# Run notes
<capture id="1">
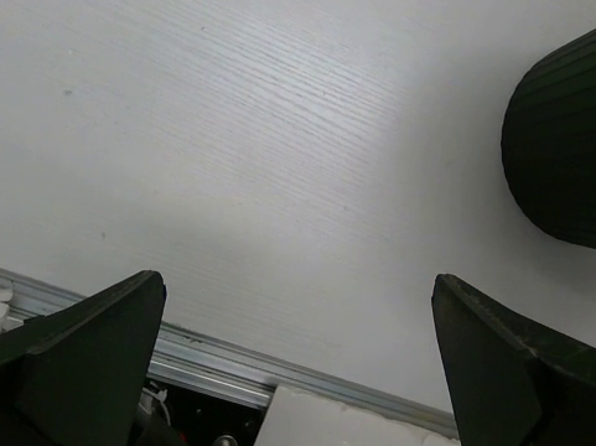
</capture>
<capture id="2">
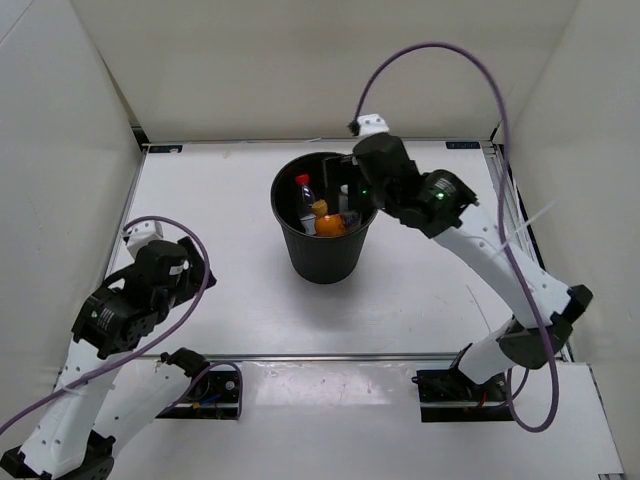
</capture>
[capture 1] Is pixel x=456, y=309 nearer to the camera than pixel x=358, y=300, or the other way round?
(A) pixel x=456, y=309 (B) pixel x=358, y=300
(A) pixel x=456, y=309
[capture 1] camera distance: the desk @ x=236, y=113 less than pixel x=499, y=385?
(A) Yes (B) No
(B) No
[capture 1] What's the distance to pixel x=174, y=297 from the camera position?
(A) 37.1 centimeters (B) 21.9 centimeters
(A) 37.1 centimeters
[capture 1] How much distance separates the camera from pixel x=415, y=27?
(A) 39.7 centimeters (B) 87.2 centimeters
(A) 39.7 centimeters
